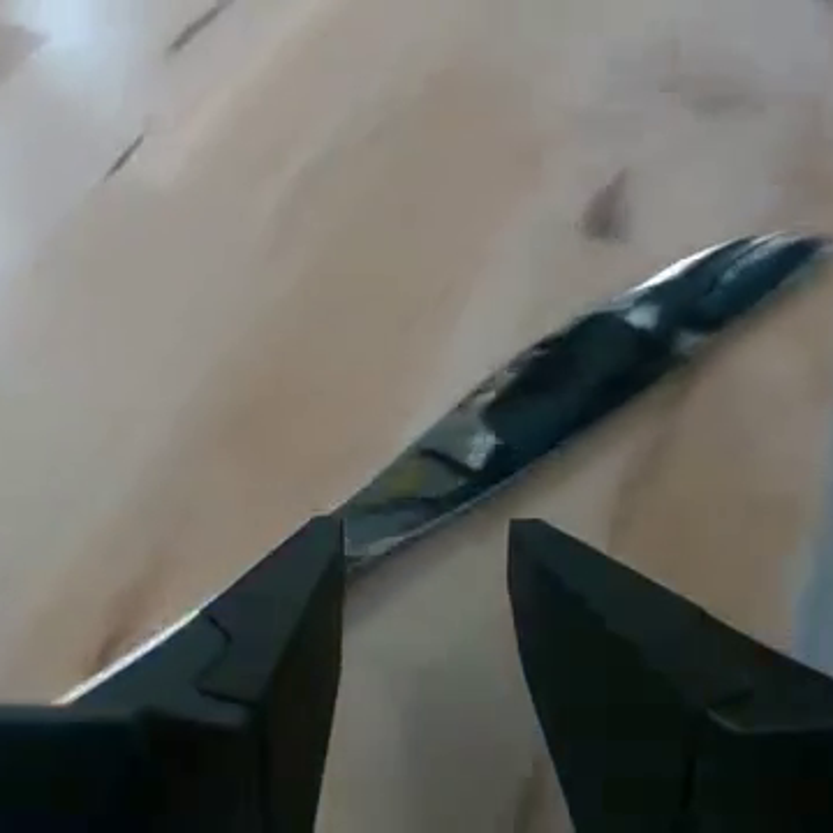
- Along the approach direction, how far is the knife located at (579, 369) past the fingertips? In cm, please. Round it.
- 3cm
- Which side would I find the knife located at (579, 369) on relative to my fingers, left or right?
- Right
